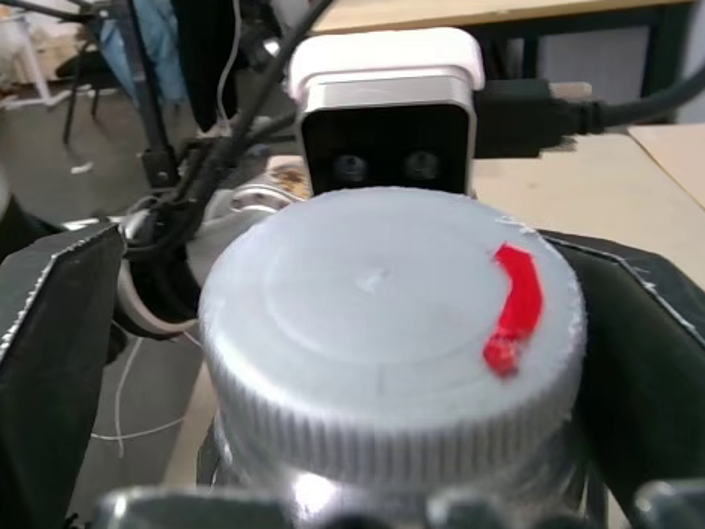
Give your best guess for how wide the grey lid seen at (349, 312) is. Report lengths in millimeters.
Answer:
45mm
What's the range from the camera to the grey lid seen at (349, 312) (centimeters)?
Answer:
7.2cm
